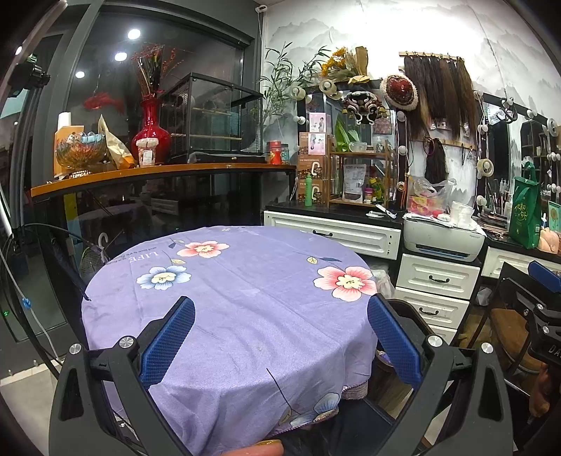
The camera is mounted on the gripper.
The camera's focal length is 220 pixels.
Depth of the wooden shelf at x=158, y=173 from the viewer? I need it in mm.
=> About 730 millimeters.
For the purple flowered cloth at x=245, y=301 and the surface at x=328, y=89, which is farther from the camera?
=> The surface at x=328, y=89.
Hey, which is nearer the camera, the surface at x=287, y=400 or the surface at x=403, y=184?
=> The surface at x=287, y=400.
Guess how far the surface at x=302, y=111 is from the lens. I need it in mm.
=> About 1374 millimeters.
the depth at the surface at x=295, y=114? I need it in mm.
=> About 1439 millimeters.
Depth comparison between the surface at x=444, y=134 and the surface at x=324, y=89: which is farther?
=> The surface at x=324, y=89.
